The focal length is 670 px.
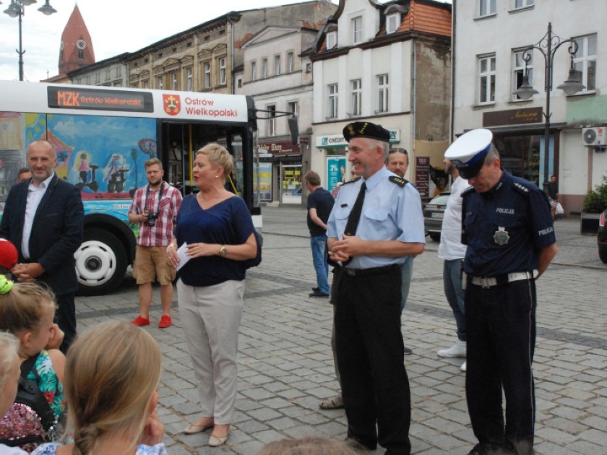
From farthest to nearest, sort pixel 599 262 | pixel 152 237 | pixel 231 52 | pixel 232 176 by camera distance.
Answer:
pixel 231 52
pixel 599 262
pixel 232 176
pixel 152 237

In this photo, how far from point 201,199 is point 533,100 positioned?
25407 mm

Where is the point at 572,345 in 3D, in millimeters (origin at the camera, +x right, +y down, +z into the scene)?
(2587, 1136, 6431)

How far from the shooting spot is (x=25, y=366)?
8.79 ft

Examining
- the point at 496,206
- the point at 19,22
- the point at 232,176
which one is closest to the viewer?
the point at 496,206

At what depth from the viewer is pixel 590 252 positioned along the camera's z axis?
15.1 metres

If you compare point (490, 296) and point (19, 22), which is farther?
point (19, 22)

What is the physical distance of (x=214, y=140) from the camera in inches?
441

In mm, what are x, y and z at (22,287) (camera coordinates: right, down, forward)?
(-1202, 255, 2861)

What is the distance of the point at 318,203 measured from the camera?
8.94 m

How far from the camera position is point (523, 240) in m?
3.52

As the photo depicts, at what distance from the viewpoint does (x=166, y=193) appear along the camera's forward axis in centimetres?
757

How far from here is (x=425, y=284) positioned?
33.7ft

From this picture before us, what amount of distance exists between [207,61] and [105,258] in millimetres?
40325

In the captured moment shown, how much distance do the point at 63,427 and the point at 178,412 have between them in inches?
86.7

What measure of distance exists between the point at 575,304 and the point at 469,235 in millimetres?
5717

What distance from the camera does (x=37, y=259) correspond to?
4.52 metres

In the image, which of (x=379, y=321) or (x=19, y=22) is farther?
(x=19, y=22)

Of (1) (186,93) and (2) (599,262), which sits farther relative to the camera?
(2) (599,262)

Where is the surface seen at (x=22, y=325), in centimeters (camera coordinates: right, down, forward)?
(-115, 40, 273)

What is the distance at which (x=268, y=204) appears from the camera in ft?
137

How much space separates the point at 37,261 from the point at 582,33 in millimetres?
25530

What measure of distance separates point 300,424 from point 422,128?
2934 centimetres
